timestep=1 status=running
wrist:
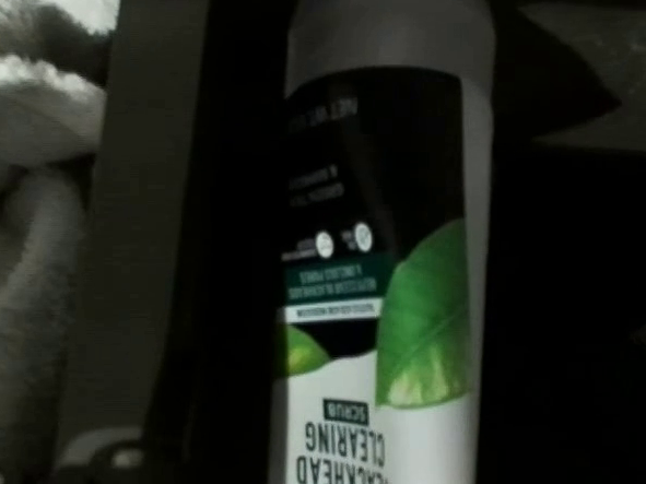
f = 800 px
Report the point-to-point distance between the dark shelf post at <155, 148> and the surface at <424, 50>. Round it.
0.06 meters.

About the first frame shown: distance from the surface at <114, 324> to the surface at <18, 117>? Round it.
0.07 meters.

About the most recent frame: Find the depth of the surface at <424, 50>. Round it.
0.16 meters.

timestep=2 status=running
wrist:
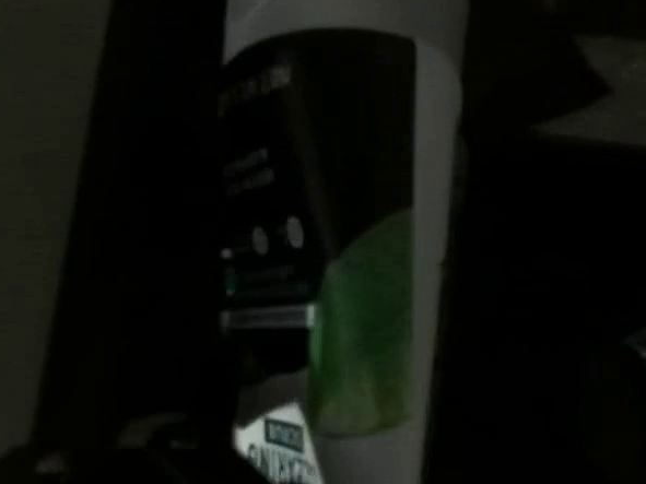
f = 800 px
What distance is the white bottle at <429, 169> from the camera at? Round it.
0.13 meters.

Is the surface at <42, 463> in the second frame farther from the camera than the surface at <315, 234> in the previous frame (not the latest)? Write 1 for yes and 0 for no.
0

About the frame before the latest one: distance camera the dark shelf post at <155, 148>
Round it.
0.16 meters.

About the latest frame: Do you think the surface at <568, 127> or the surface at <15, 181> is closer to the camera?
The surface at <15, 181>.

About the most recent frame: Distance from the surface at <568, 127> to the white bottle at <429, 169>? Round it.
0.10 meters.

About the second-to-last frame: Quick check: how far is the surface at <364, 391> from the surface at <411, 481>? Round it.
0.02 meters.

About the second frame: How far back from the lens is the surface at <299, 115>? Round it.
0.13 meters.

